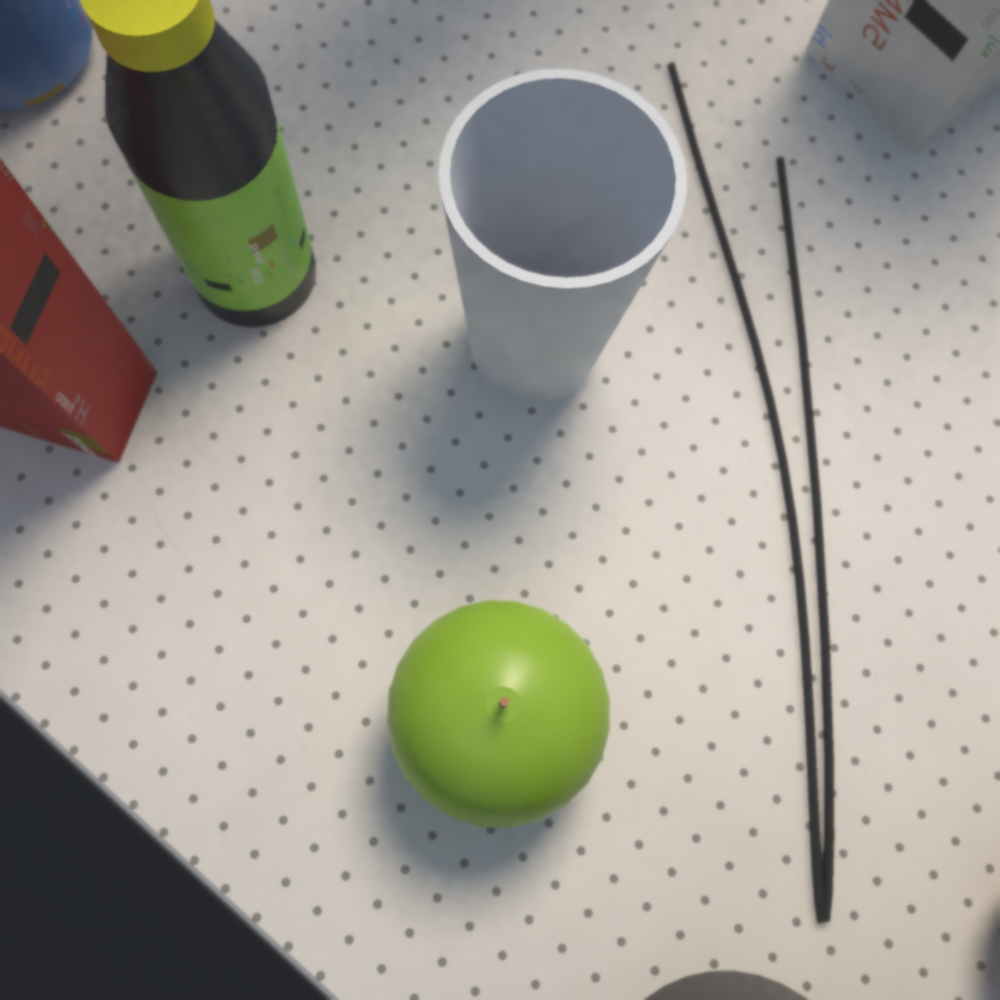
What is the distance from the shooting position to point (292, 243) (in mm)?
350

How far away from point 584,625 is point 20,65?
293 mm

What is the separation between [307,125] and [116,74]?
0.148m

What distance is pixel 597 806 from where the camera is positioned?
0.344 meters

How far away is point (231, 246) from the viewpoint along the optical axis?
1.074ft

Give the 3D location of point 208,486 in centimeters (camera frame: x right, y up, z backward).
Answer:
(-10.5, 0.5, -36.8)

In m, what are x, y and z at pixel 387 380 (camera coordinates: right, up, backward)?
(-0.042, 0.045, -0.382)

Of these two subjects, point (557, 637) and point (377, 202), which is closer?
point (557, 637)

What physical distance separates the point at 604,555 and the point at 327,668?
0.105 metres

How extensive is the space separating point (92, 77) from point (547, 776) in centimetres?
32.8

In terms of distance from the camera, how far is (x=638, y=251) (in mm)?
318

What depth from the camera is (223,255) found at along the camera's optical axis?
33.2 centimetres

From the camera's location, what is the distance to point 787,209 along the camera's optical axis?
0.404m

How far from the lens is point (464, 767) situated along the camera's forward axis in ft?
0.947

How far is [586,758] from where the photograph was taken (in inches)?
11.76

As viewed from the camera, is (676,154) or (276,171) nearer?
(676,154)

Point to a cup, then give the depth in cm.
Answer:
[555, 213], 34.5 cm

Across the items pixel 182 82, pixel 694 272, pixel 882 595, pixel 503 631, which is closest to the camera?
pixel 182 82
